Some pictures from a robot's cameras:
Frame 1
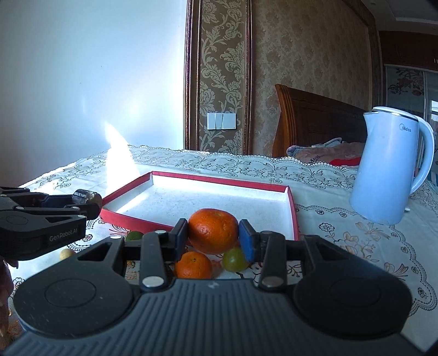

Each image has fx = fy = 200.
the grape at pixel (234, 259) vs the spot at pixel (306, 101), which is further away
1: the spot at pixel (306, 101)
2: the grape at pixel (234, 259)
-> 1: the spot at pixel (306, 101)
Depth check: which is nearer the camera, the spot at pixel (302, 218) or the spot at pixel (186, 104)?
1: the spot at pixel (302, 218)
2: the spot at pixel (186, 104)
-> 1: the spot at pixel (302, 218)
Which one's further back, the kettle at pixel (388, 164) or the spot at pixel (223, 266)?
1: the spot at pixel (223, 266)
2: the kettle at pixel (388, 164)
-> 2: the kettle at pixel (388, 164)
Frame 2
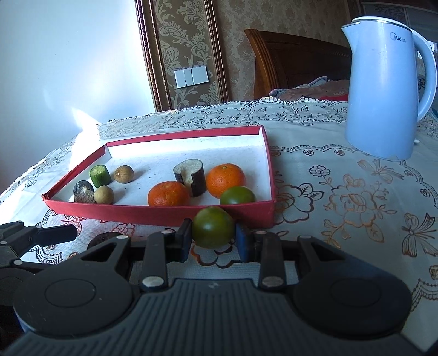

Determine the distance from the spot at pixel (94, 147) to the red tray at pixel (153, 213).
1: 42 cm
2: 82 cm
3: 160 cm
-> 1: 42 cm
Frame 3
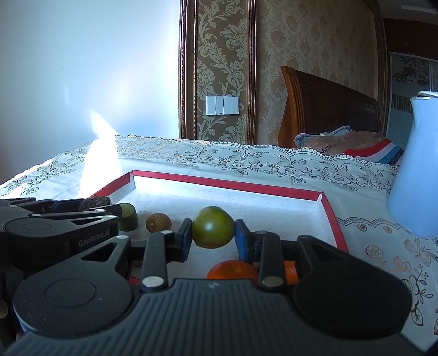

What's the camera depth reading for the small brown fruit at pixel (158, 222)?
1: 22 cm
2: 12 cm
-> 1: 22 cm
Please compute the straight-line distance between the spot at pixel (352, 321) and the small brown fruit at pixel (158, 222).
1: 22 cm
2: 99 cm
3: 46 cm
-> 1: 22 cm
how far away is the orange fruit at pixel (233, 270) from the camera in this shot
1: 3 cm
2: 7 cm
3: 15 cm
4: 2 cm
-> 3: 15 cm
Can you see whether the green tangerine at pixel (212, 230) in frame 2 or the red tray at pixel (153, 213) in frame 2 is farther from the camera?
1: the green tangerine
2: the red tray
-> 2: the red tray
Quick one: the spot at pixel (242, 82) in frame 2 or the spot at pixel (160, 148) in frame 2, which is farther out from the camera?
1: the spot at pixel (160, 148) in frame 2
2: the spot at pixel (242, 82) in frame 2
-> 2: the spot at pixel (242, 82) in frame 2
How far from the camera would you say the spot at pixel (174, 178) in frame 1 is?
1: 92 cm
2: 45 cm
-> 2: 45 cm
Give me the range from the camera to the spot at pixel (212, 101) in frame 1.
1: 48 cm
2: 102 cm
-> 2: 102 cm
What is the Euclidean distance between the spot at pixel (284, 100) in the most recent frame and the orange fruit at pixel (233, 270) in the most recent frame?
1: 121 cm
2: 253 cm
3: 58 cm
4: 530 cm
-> 1: 121 cm
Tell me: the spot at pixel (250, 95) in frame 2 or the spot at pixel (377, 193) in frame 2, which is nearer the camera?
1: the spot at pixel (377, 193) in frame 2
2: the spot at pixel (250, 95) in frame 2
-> 1: the spot at pixel (377, 193) in frame 2
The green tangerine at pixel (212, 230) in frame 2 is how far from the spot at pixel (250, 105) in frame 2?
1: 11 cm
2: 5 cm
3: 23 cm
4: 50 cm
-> 4: 50 cm
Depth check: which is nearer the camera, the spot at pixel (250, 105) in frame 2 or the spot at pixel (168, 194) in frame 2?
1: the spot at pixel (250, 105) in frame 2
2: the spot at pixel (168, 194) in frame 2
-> 2: the spot at pixel (168, 194) in frame 2
